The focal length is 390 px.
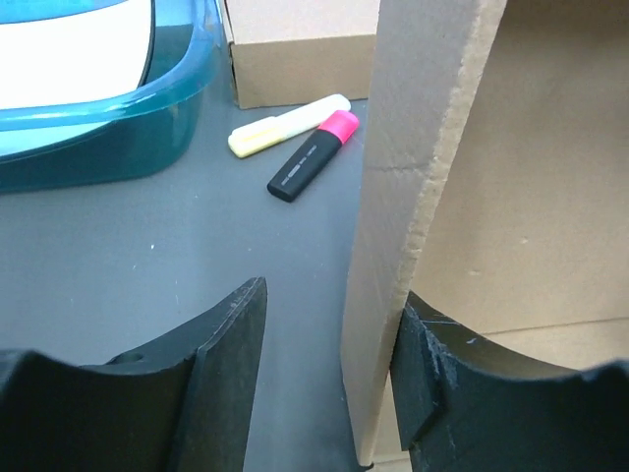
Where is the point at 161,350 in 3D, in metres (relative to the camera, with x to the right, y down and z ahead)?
(-0.033, 0.023, 0.079)

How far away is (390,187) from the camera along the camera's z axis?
0.349ft

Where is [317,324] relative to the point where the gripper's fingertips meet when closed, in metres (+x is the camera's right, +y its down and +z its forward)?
(-0.002, 0.034, 0.086)

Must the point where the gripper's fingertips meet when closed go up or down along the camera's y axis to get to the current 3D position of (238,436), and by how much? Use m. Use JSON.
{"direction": "down", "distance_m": 0.036}

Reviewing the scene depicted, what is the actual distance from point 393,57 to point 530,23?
60 millimetres

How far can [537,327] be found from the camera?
0.724ft

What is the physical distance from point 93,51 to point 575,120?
0.366 m

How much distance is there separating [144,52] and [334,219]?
217mm

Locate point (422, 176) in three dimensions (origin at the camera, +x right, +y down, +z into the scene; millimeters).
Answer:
(23, -14, 87)

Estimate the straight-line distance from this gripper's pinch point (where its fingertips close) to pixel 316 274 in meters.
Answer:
0.107

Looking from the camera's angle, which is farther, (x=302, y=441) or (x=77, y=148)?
(x=77, y=148)

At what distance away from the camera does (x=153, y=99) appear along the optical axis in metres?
0.233

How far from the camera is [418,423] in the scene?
0.089 meters

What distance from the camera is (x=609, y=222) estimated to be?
0.182m

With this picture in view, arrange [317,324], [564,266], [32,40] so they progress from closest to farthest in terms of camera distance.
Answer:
[564,266] → [317,324] → [32,40]

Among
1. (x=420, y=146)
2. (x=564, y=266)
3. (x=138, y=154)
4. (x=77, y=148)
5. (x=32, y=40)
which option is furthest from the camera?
(x=32, y=40)

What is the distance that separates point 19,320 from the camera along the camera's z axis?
0.229m

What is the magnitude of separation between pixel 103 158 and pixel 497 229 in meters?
0.264

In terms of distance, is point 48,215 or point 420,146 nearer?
point 420,146

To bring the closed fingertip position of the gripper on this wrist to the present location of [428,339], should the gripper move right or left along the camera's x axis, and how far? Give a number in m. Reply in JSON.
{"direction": "right", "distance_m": 0.024}

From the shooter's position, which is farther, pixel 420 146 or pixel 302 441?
pixel 302 441

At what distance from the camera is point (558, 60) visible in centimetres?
13.5

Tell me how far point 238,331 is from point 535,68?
135 millimetres

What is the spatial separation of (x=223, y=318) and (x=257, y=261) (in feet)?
0.528

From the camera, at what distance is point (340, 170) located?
1.038 ft

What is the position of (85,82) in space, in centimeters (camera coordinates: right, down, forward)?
(-18.5, -12.2, 30.0)

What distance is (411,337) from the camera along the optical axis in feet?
0.323
